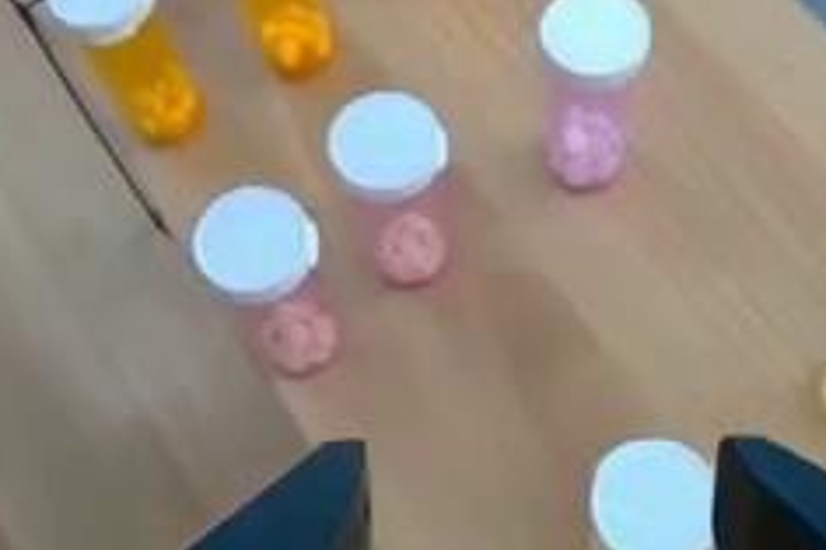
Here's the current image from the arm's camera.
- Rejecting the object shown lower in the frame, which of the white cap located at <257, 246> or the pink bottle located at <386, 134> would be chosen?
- the pink bottle
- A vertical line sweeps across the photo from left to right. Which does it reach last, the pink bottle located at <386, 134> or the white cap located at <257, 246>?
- the pink bottle
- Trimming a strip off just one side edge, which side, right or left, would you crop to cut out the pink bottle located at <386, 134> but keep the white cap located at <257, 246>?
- right
